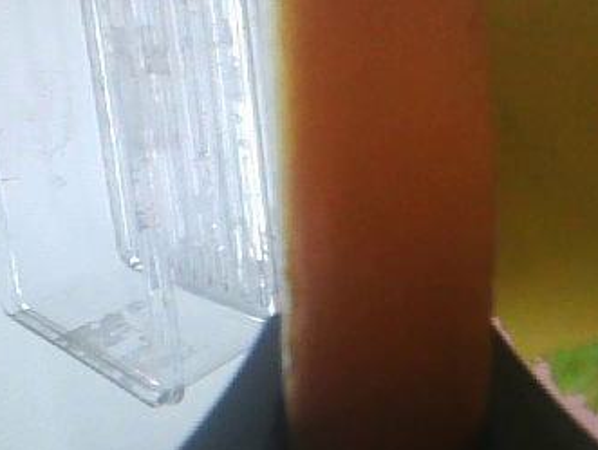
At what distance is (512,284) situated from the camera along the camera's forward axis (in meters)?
0.184

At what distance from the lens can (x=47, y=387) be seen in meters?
0.518

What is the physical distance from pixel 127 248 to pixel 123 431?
0.104 metres

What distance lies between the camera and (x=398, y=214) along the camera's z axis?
3.04 inches

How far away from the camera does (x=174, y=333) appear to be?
29.4 centimetres

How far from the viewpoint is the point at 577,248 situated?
0.168 m

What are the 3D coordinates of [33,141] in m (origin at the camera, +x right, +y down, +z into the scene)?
(-0.111, -0.035, 0.387)

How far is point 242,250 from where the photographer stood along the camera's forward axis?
0.321 m

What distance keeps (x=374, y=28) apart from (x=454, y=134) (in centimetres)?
1.1

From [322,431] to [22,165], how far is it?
1.064 ft

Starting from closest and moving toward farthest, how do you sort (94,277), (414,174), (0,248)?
(414,174) < (0,248) < (94,277)

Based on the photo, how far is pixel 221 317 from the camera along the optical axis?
0.335m

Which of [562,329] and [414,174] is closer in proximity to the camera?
[414,174]

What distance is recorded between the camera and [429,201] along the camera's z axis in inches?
3.05

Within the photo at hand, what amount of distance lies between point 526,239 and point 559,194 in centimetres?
1.4

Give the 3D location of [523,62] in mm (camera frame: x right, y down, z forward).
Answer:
(42, -30, 165)

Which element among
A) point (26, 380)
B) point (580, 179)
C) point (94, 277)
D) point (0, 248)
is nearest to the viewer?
point (580, 179)

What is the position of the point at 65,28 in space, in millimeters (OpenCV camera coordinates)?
(-99, -84, 387)

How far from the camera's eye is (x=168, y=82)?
1.090 feet

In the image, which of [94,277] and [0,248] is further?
[94,277]

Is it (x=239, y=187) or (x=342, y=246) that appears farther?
(x=239, y=187)
